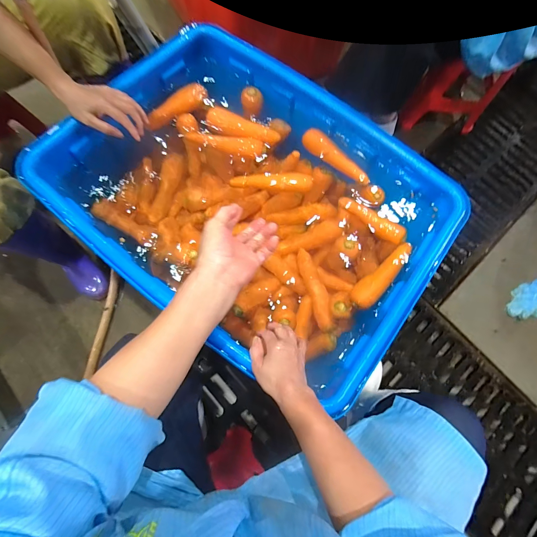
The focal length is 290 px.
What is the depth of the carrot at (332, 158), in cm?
65.7
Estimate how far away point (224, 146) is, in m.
0.633
